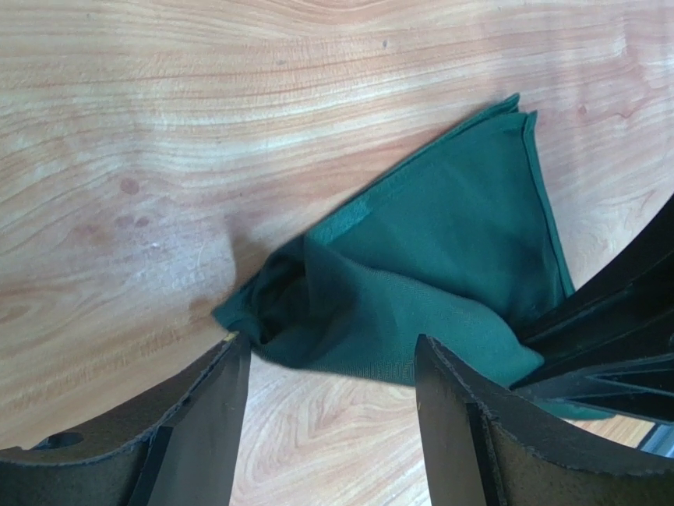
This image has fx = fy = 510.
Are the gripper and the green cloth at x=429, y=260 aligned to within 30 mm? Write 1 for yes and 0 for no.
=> 0
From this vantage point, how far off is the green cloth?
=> 232 mm
